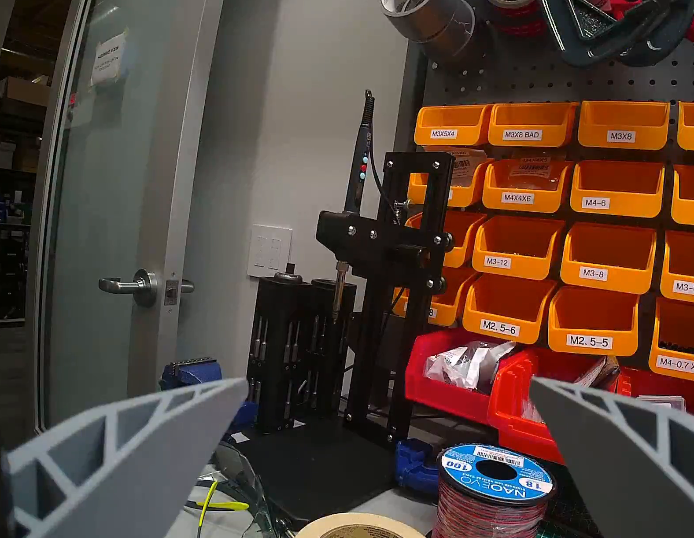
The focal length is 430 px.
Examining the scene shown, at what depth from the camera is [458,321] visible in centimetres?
52.0

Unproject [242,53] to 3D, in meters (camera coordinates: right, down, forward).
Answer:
(-0.266, -0.538, 1.043)

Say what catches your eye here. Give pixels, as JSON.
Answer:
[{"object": "red wire spool", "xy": [490, 521]}]

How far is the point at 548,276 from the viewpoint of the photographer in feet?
1.520

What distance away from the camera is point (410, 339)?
478 millimetres

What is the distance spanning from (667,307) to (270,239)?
75.3cm

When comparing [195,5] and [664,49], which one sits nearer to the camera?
[664,49]

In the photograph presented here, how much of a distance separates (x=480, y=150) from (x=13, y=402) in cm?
253.1

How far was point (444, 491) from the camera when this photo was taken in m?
0.325

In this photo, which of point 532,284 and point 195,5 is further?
point 195,5

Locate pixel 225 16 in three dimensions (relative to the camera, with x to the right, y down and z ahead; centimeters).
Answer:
(-33.1, -66.9, 109.2)

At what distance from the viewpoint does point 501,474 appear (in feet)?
1.072

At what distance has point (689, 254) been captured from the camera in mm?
386

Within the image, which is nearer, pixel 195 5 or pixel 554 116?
pixel 554 116

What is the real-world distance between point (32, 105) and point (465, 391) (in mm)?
4223

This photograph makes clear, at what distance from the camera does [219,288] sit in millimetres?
1057

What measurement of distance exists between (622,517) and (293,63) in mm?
1023

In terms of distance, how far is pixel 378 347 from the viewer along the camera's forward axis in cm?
53.4
